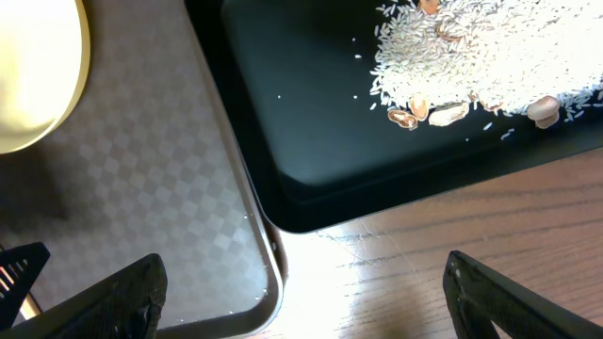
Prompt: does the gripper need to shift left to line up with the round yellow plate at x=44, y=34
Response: Yes

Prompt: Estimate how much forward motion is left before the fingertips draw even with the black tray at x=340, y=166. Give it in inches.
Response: Looks like 5.6 in.

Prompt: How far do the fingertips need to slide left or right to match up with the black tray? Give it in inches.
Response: That's 1.2 in to the right.

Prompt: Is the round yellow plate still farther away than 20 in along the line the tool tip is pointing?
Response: No

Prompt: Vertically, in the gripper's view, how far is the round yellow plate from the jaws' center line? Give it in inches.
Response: 2.7 in up.

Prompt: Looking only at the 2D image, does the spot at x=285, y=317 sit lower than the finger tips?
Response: Yes.

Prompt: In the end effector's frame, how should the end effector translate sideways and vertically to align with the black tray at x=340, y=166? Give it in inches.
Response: It's 1.2 in to the right and 1.0 in down in the gripper's frame.

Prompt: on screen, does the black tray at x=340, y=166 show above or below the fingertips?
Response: The black tray at x=340, y=166 appears above the fingertips in the frame.

